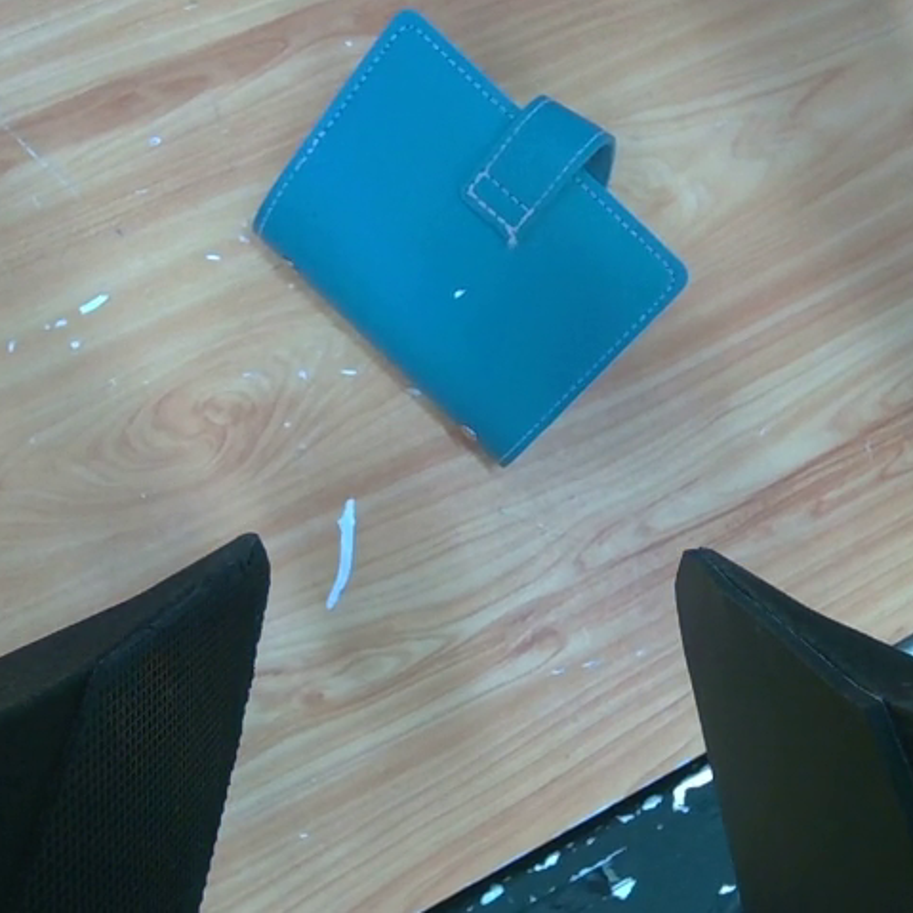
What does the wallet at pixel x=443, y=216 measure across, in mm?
Around 102 mm.

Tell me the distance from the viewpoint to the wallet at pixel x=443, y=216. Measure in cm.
Around 22.4 cm.

